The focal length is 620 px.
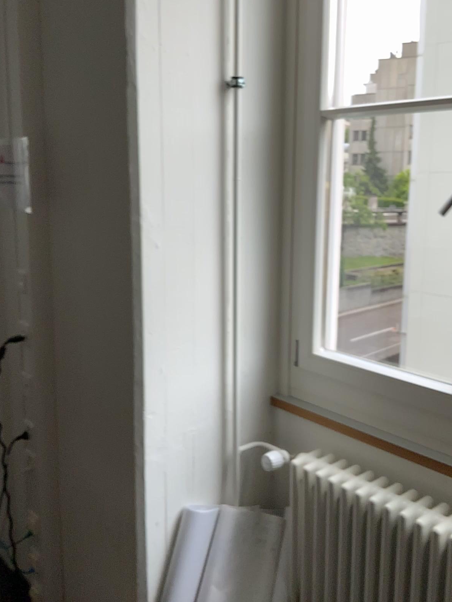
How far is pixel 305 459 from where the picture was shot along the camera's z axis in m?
1.87

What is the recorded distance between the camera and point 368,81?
208 centimetres

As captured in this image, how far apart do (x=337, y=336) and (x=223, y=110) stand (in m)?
0.89

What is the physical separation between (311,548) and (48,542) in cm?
105

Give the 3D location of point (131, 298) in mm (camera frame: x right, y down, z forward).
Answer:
(-257, -6, 1686)

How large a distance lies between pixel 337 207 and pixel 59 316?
0.99 meters

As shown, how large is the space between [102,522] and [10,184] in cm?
125

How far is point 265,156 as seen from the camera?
72.6 inches

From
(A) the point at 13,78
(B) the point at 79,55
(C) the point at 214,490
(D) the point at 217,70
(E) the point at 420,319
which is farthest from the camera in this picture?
(E) the point at 420,319

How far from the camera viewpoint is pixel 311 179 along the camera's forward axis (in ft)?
6.23

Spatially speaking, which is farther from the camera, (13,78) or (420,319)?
(420,319)

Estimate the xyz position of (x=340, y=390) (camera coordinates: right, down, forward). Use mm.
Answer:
(349, 273, 1890)

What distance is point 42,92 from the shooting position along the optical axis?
6.33ft

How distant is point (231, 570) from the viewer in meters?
1.89

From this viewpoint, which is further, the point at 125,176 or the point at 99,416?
the point at 99,416

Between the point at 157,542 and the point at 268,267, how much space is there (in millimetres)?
873

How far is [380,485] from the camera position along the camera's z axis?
1.70m

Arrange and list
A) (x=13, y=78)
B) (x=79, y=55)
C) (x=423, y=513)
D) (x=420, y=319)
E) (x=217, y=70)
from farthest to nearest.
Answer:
(x=420, y=319), (x=13, y=78), (x=79, y=55), (x=217, y=70), (x=423, y=513)

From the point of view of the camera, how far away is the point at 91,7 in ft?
5.62

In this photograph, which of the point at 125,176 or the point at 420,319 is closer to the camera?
the point at 125,176

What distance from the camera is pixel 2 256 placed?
2.43m

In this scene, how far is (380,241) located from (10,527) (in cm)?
193

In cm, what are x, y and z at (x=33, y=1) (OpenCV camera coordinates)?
(-59, -92, 188)
